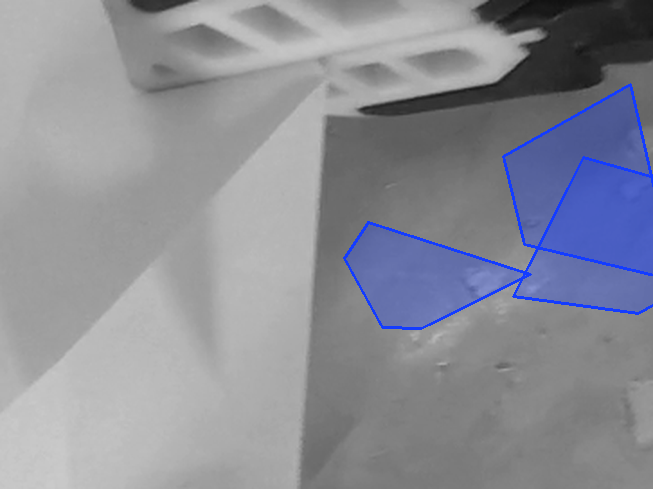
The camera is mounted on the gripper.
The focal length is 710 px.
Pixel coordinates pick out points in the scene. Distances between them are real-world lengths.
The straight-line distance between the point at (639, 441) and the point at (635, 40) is 8.8 cm.
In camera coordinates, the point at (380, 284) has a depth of 14.6 cm.
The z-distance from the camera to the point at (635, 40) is 7.8 cm.
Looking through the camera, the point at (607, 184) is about 14.7 cm away.
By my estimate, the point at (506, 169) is 15.0 cm from the camera.
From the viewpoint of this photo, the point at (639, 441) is 13.5 cm away.
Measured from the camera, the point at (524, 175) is 14.9 cm away.
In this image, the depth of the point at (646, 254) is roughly 14.3 cm.
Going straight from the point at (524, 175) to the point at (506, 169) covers 0.4 cm.
